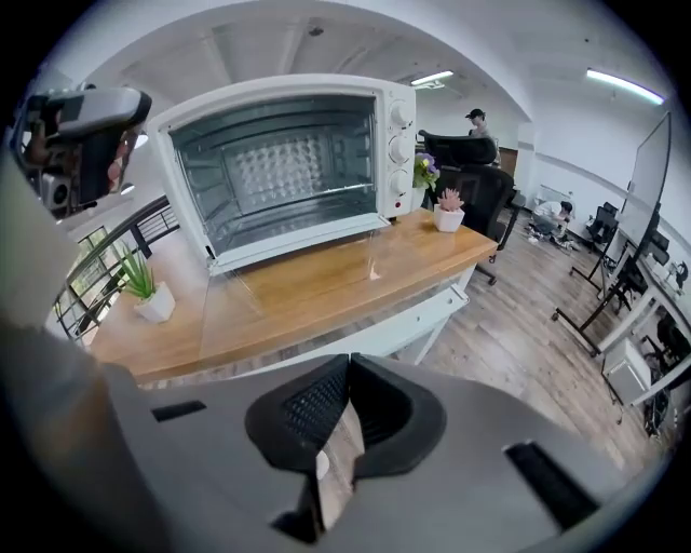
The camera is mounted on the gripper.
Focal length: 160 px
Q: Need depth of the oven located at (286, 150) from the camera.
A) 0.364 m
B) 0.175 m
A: A) 0.364 m
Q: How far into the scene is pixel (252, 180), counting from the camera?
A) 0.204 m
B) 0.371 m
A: B) 0.371 m
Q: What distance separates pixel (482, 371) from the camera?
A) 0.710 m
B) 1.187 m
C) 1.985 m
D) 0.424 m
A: A) 0.710 m
